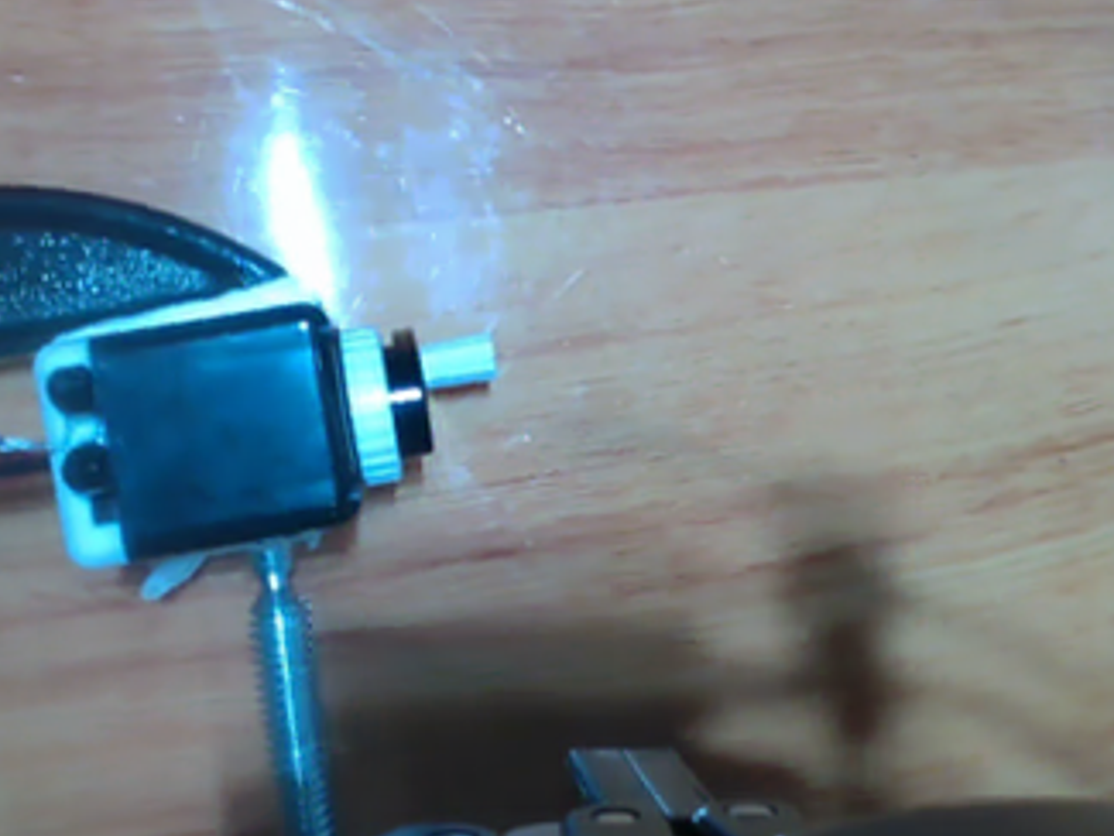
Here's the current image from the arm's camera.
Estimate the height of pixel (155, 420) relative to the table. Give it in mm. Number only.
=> 85
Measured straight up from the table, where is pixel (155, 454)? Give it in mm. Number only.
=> 85
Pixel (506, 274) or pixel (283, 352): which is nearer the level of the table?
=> pixel (506, 274)
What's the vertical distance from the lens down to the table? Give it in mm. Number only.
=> 379
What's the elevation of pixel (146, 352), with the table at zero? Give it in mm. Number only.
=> 85
